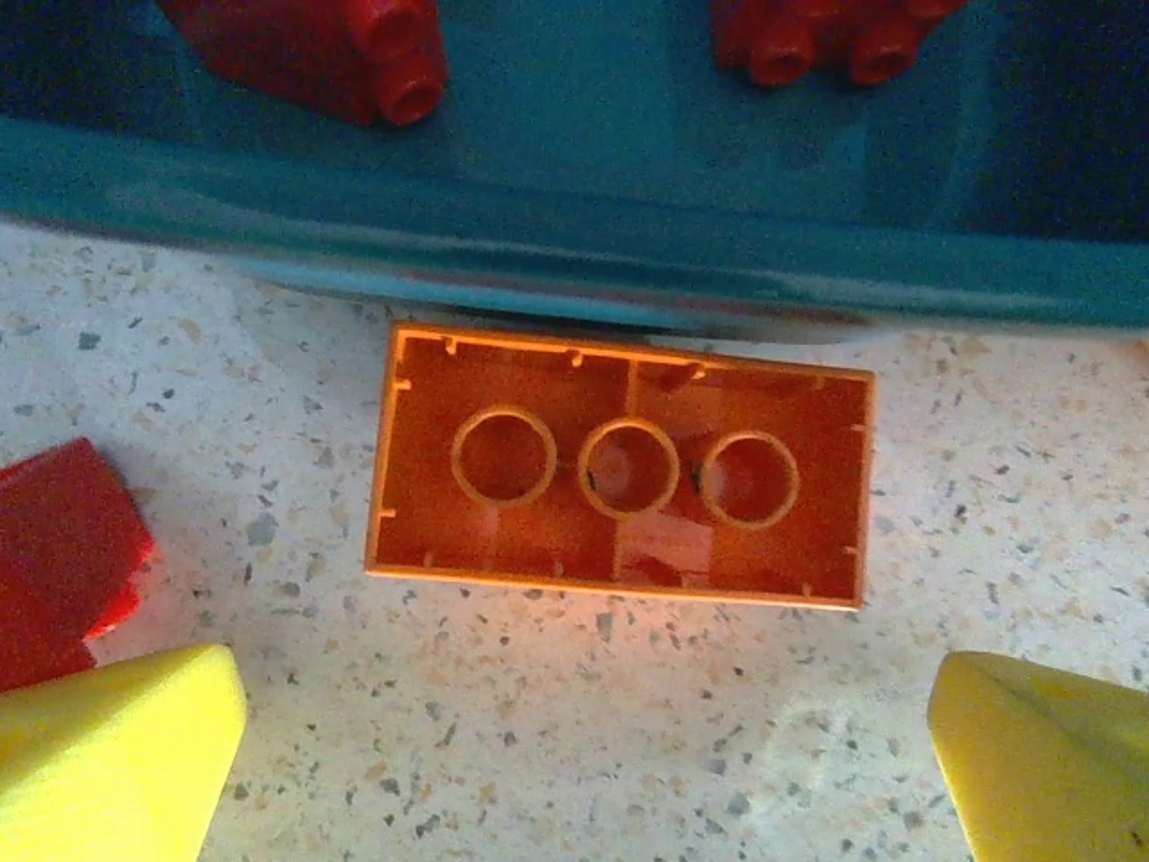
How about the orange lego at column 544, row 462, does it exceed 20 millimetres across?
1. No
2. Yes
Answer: 2
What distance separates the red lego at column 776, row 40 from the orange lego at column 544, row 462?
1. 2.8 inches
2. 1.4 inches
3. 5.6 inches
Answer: 1
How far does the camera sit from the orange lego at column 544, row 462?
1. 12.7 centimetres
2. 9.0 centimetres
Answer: 2
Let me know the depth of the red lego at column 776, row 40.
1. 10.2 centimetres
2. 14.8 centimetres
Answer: 1
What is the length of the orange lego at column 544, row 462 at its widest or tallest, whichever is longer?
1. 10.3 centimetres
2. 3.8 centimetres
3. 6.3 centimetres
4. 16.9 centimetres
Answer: 3
